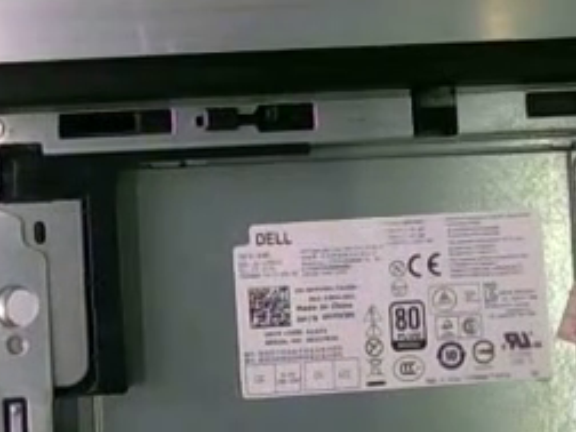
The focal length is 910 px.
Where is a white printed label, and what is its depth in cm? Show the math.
Location: (428, 300)
Edge pixels: (239, 313), (542, 294)
Size in the image = sqrt((542 - 239)^2 + (313 - 294)^2) = 304 px
Actual size: about 7.6 cm
Depth = focal length * actual size / size in the image = 910 * 7.6 / 304 = 22.8 cm
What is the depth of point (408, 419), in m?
0.22
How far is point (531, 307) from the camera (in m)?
0.22
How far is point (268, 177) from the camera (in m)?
0.22
